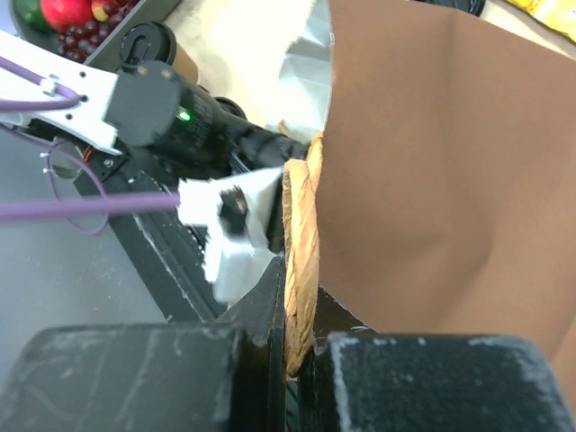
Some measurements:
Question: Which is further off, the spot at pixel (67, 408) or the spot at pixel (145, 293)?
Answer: The spot at pixel (145, 293) is more distant.

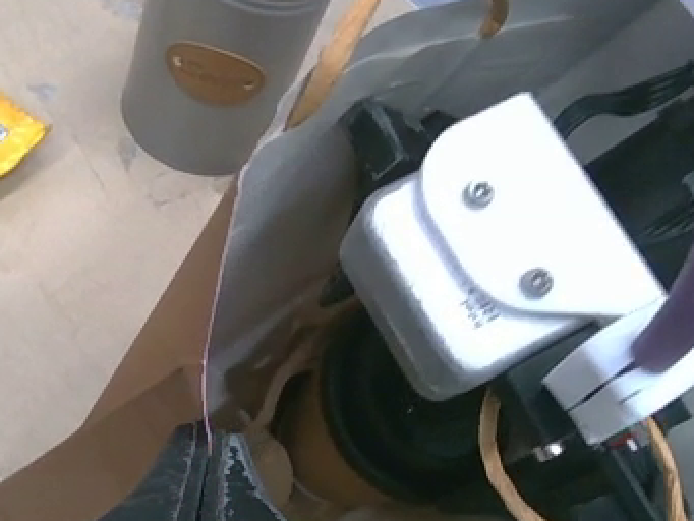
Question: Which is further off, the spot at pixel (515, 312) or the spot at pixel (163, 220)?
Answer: The spot at pixel (163, 220) is more distant.

